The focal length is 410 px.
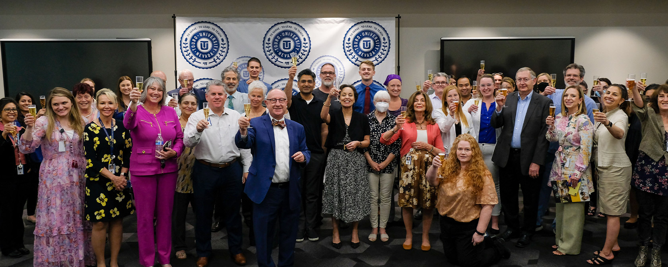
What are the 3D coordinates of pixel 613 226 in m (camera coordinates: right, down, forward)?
(2.49, 0.83, 3.63)

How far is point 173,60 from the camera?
6988 millimetres

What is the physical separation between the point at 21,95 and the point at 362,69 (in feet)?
12.6

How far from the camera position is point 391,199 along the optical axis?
4293 mm

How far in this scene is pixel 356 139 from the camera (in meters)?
3.99

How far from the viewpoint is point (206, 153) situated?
3457 millimetres

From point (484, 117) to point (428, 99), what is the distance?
738 mm

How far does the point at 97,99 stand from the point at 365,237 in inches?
113

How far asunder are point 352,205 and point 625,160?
246 cm

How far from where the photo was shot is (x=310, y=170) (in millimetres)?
4141

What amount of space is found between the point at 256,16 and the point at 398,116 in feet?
14.0

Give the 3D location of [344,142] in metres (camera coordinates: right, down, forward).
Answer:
(0.10, 0.08, 3.99)

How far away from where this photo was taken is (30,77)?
22.0 ft

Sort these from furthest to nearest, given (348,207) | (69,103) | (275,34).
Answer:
1. (275,34)
2. (348,207)
3. (69,103)

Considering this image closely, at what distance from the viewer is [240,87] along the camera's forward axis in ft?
17.6

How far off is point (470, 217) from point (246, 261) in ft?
6.71

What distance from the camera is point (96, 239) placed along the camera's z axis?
3348mm

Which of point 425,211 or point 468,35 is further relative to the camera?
point 468,35

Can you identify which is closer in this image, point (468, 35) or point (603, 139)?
point (603, 139)

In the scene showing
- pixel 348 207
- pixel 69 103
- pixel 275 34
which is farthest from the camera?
pixel 275 34

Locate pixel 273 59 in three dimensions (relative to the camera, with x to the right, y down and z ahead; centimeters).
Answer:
(-102, -127, 691)

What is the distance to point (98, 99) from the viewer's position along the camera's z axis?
10.9ft

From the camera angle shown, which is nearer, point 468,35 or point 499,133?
point 499,133
